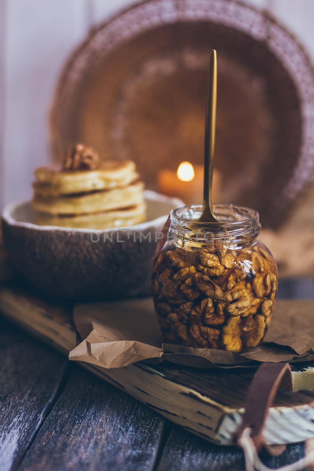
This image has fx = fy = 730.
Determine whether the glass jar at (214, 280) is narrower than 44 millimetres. No
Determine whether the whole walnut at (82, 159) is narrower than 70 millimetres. Yes
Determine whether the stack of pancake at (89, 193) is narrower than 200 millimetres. Yes
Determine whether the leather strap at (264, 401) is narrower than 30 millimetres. Yes
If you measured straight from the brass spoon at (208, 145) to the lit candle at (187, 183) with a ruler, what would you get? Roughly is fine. 27 centimetres
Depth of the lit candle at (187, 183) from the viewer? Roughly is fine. 77 centimetres
